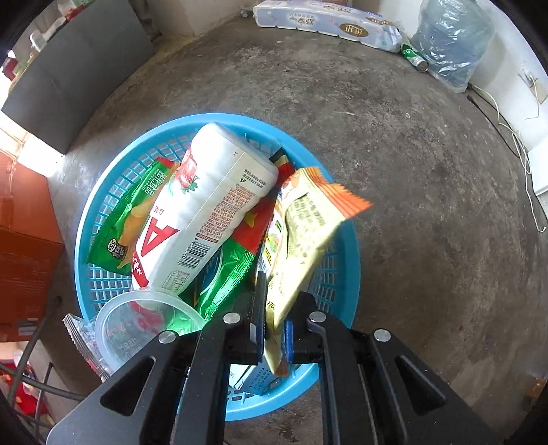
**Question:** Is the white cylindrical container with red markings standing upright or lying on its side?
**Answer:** It is lying tilted on its side.

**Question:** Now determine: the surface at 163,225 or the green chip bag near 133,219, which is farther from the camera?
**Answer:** the green chip bag near 133,219

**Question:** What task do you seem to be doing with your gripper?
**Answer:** I seem to be picking up or putting down a wrapper at the blue basket.

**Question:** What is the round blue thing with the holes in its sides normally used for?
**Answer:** Holding or carrying items

